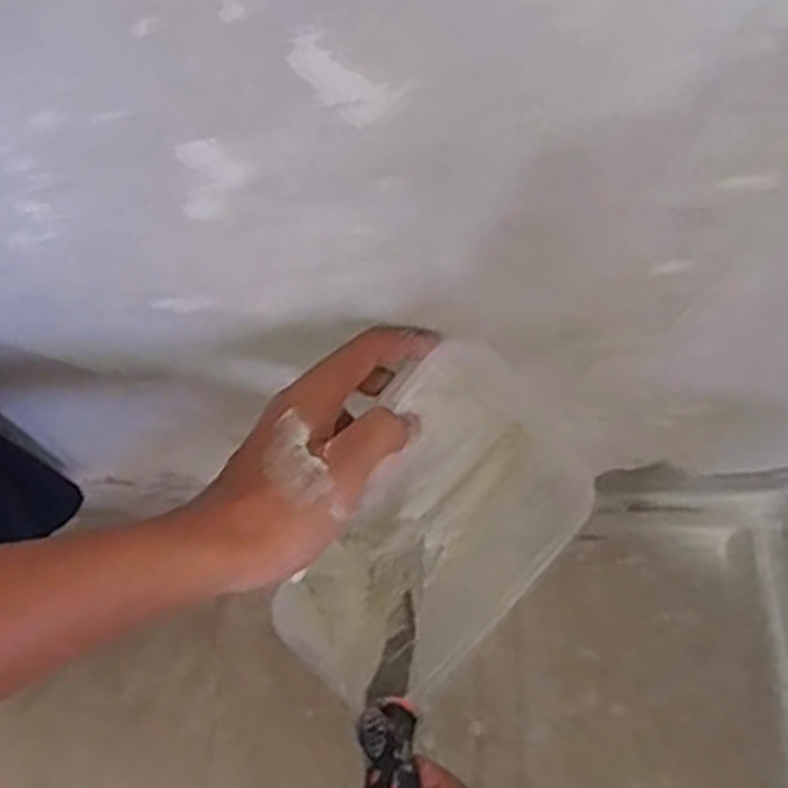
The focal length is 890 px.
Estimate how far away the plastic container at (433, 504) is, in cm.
46.4
